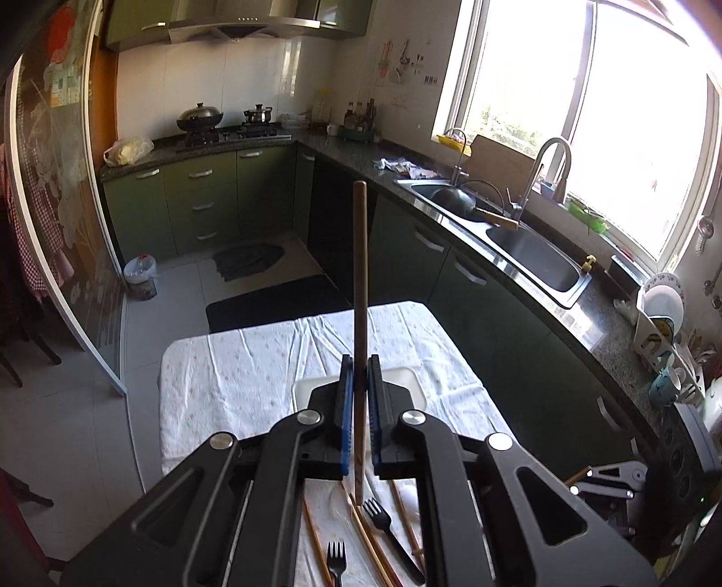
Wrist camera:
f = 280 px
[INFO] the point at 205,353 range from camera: 46.3 cm
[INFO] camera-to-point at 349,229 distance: 134.3 cm
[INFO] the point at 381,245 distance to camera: 115.5 cm
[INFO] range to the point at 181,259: 164.1 cm
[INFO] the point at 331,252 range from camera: 157.0 cm
